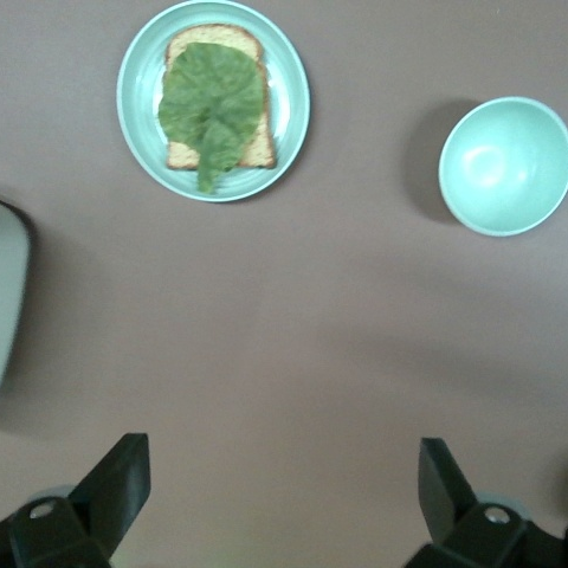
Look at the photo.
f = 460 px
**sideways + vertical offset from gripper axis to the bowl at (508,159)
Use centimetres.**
right 22.2; up 17.4

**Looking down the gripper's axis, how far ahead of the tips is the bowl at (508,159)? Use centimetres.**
35.1

